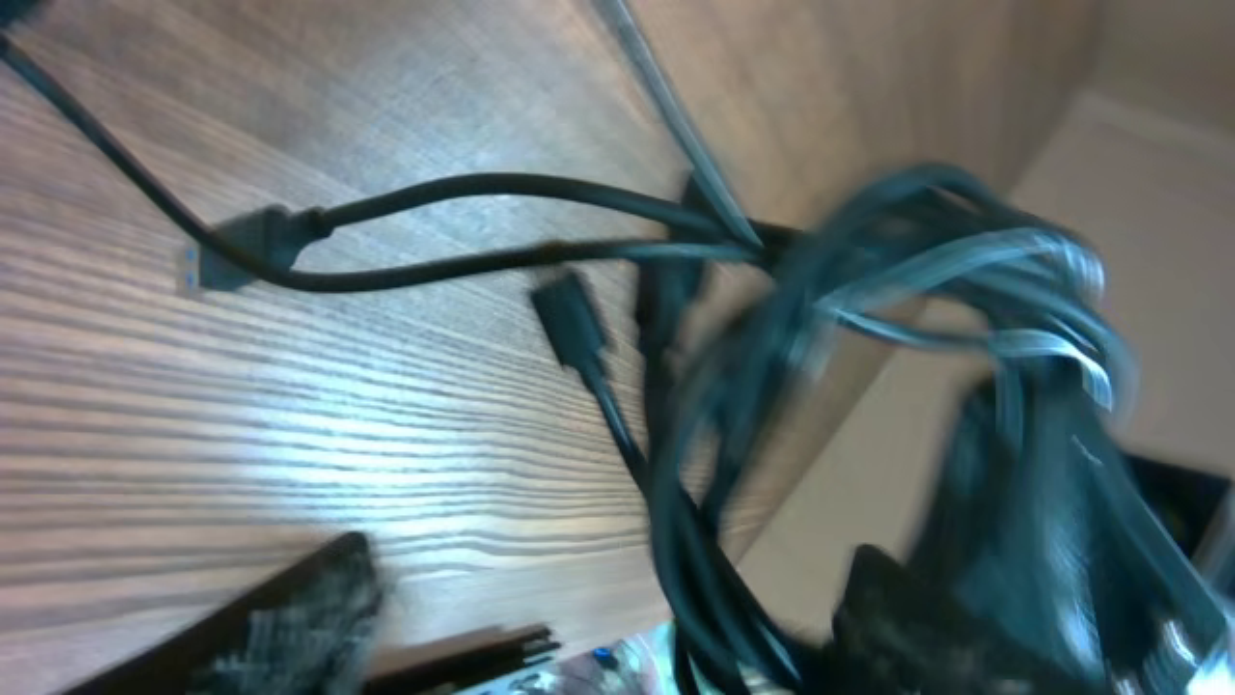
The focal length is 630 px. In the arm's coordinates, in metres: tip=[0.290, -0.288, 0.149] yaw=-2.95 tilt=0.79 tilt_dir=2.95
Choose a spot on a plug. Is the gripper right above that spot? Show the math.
Plug: at (267, 232)
Spot straight below the gripper: (243, 199)
Error right in the picture ≈ 0.003 m
Error up in the picture ≈ -0.012 m
Picture right, in the arm's axes = (cos(yaw), sin(yaw)) = (cos(-2.95), sin(-2.95)) = (-0.982, -0.190)
Picture up, in the arm's axes = (-sin(yaw), cos(yaw)) = (0.190, -0.982)
Move = error right × picture right + error up × picture up = 0.003 × (-0.982, -0.190) + (-0.012) × (0.190, -0.982) = (-0.005, 0.011) m
Goal = tip + move = (0.290, -0.288) + (-0.005, 0.011) = (0.285, -0.277) m
Length of the move = √((-0.005)² + 0.011²) = 0.012 m
Lined up (within 0.02 m)? 0.012 < 0.02, so yes
